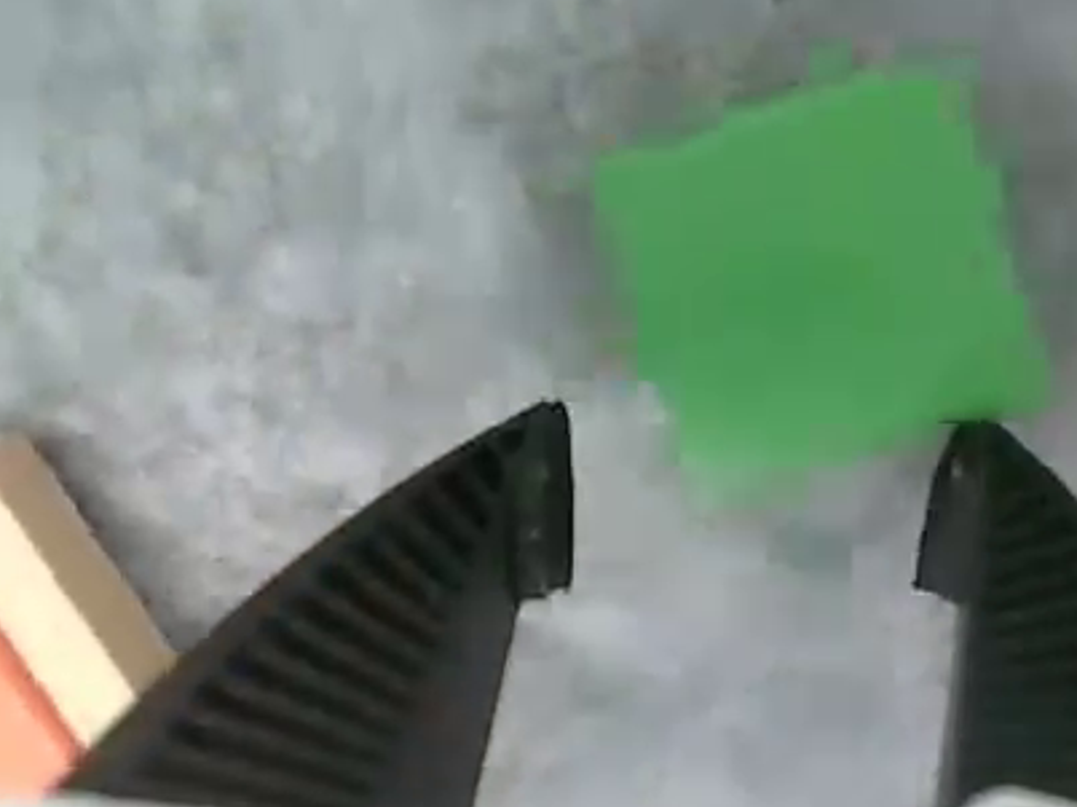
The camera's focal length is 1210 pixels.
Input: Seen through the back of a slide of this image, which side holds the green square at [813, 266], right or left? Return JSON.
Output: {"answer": "left"}
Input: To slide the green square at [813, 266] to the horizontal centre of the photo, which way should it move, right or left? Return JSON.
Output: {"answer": "left"}
